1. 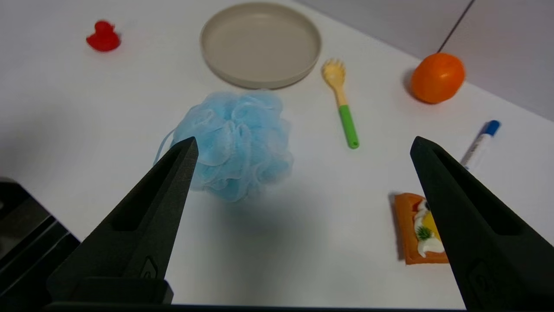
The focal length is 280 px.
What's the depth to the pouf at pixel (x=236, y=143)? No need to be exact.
298 mm
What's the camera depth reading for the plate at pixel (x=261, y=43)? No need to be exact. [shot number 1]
516 mm
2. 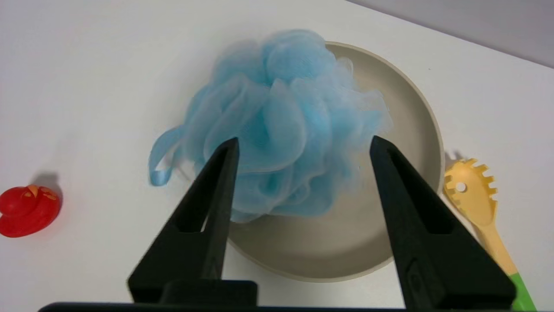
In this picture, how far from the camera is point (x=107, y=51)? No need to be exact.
335 mm
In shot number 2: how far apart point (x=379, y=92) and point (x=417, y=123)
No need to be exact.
47 mm
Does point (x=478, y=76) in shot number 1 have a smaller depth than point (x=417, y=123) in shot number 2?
no
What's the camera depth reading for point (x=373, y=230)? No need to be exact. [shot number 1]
365 mm
